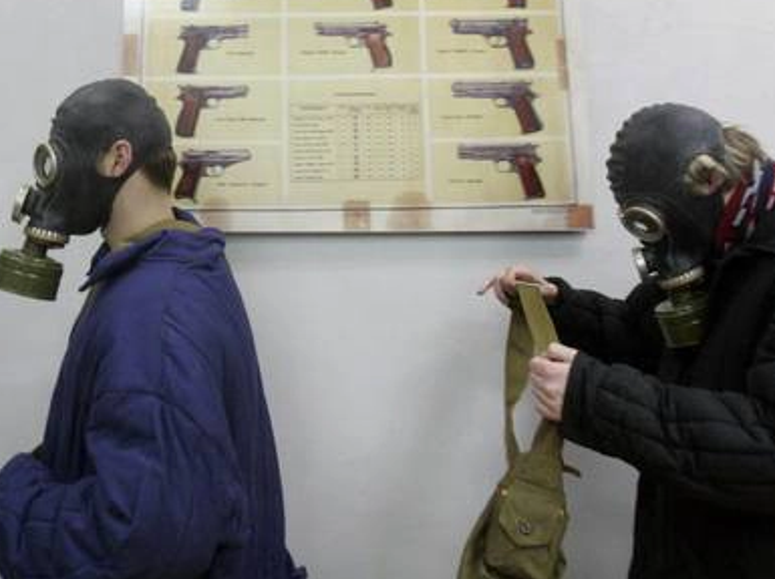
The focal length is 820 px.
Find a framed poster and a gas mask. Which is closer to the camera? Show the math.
Framed poster: pixel (363, 75), depth: about 151.1 cm
Gas mask: pixel (671, 208), depth: about 103.7 cm
Depths: 103.7 < 151.1
Closer: gas mask
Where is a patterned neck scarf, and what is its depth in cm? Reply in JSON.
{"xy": [753, 202], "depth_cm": 101.5}
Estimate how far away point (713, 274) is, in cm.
105.6
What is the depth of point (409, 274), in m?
1.494
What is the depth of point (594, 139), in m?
1.526
